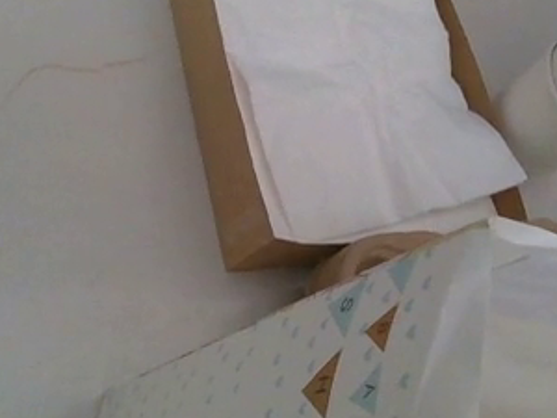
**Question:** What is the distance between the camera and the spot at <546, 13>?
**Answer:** approximately 715 mm

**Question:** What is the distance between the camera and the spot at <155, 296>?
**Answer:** approximately 404 mm

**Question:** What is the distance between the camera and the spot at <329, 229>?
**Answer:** approximately 429 mm

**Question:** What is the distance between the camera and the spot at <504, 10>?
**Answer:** approximately 680 mm

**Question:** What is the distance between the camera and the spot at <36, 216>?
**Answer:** approximately 387 mm

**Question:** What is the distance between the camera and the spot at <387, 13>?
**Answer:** approximately 517 mm

